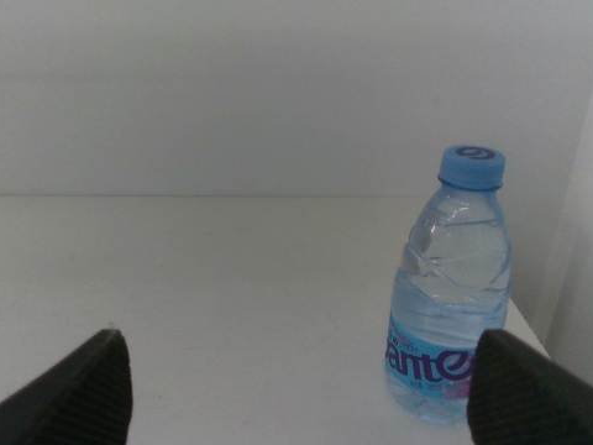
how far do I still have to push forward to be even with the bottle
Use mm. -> 167 mm
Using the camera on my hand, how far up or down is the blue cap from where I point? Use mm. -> 2 mm up
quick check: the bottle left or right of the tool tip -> right
